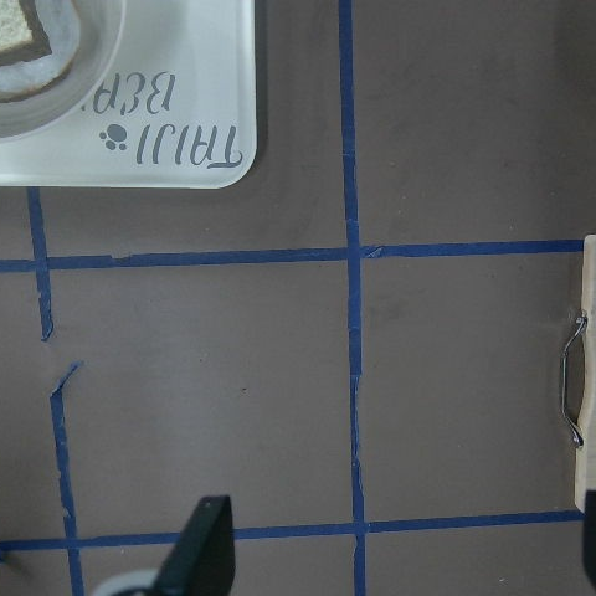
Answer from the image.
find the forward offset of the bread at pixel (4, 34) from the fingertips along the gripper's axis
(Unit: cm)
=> 23.4 centimeters
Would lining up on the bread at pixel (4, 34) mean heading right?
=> no
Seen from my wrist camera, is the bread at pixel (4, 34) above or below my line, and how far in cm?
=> up by 20.4 centimeters
